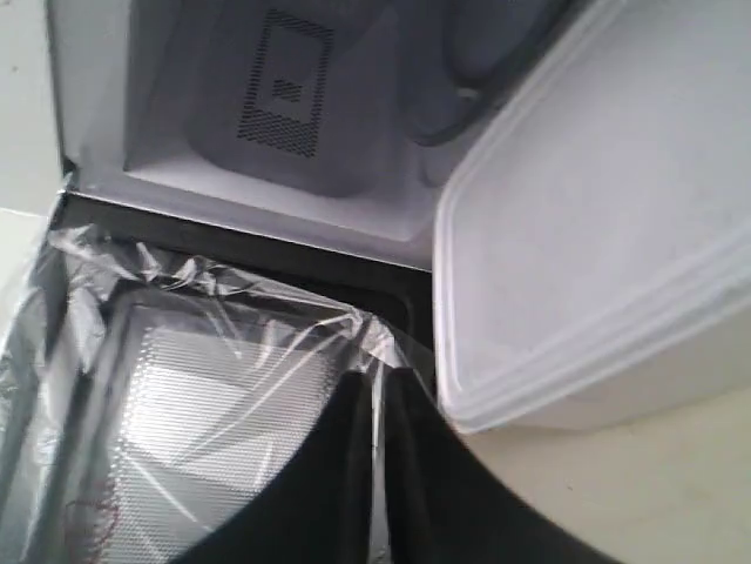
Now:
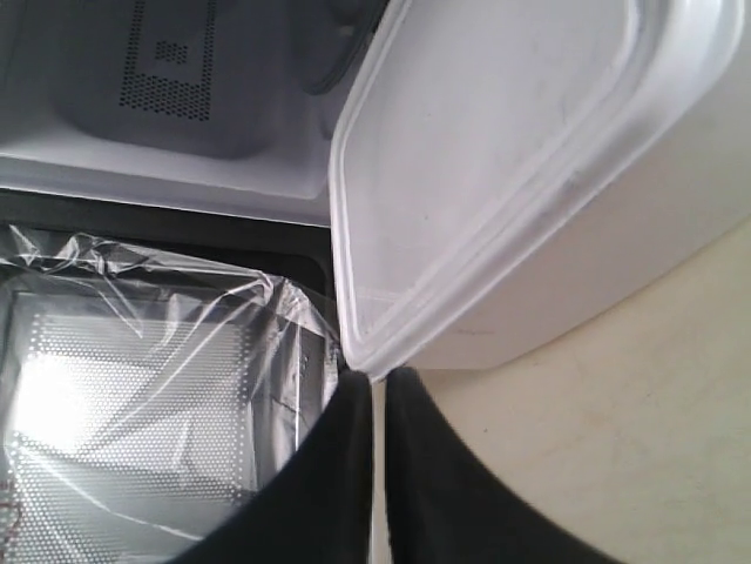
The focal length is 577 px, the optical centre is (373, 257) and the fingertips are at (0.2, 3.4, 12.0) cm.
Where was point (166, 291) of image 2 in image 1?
[264, 317]
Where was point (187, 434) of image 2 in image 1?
[270, 455]
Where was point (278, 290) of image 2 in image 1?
[366, 326]
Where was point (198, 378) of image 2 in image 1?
[285, 403]
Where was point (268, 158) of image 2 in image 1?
[367, 198]
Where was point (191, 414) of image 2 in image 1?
[276, 436]
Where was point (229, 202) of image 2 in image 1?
[326, 237]
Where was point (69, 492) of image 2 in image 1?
[162, 501]
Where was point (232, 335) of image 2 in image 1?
[319, 364]
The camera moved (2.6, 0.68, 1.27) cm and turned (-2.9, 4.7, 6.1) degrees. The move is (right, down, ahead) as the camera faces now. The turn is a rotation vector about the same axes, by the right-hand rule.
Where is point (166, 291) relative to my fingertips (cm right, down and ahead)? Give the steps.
In image 1: (264, 317)
Lens distortion: small
With the camera's turn undone = (264, 317) rotated by (2.9, -4.7, -6.1) degrees = (220, 302)
Shift in x = 220 - 166 = 54 px
Pixels from centre = 220 - 373 = -153 px
Depth = (focal length · move right - pixels from centre · move ahead) / shift = (577 · 2.6 - (-153) · 1.27) / 54 = (1500.2 - (-194.31)) / 54 = 1694.51 / 54 = 31.4 cm
Right of the camera = (x - centre x) · depth / focal length = (166 - 373) · 31.4 / 577 = -11.3 cm
Down from the camera = (y - centre y) · depth / focal length = (291 - 257) · 31.4 / 577 = 1.9 cm
Offset = (right, down, depth) - fingertips = (-11.3, 1.9, 31.4) - (0.2, 3.4, 12.0) = (-11.5, -1.5, 19.4) cm
If I closed now, would that point be between the fingertips? no
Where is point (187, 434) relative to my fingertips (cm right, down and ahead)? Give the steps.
In image 1: (270, 455)
Lens distortion: small
With the camera's turn undone = (270, 455) rotated by (2.9, -4.7, -6.1) degrees = (243, 438)
Shift in x = 243 - 187 = 56 px
Pixels from centre = 243 - 373 = -130 px
Depth = (focal length · move right - pixels from centre · move ahead) / shift = (577 · 2.6 - (-130) · 1.27) / 56 = (1500.2 - (-165.1)) / 56 = 1665.3 / 56 = 29.7 cm
Right of the camera = (x - centre x) · depth / focal length = (187 - 373) · 29.7 / 577 = -9.6 cm
Down from the camera = (y - centre y) · depth / focal length = (434 - 257) · 29.7 / 577 = 9.1 cm
Offset = (right, down, depth) - fingertips = (-9.6, 9.1, 29.7) - (0.2, 3.4, 12.0) = (-9.8, 5.7, 17.7) cm
If I closed now, would that point be between the fingertips? no
